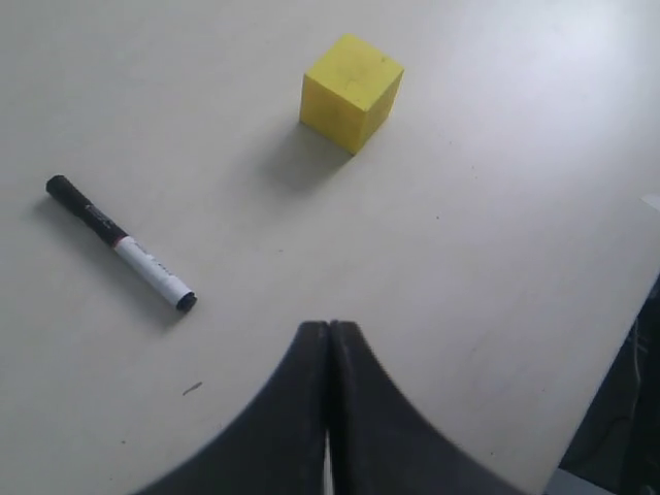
**Where in the image do you see a marker, and how far from the camera (in inches)?**
(120, 244), 14.3 in

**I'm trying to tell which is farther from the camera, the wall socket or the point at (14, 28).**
Not in frame.

